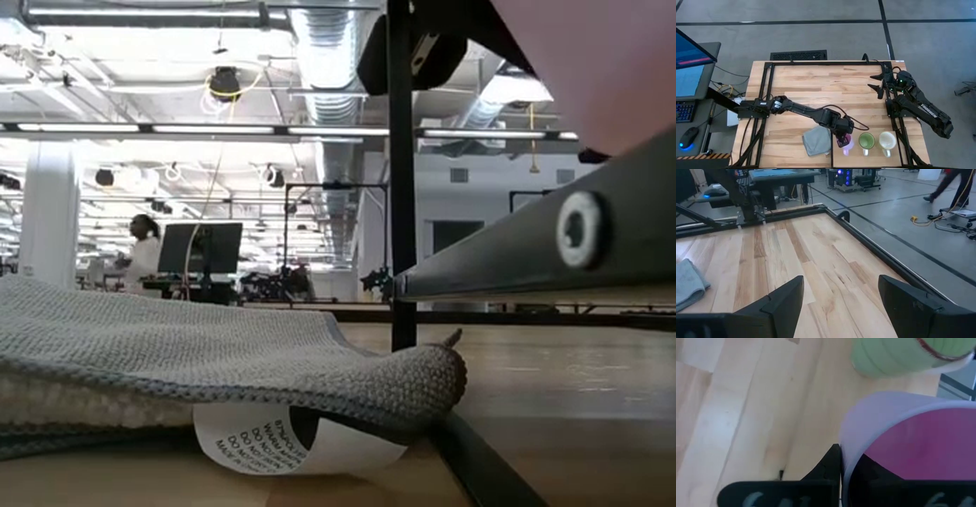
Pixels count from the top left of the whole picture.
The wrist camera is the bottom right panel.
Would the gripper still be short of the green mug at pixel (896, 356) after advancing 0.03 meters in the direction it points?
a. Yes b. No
a
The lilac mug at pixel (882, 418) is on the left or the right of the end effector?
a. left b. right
b
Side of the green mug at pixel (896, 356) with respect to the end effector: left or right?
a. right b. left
a
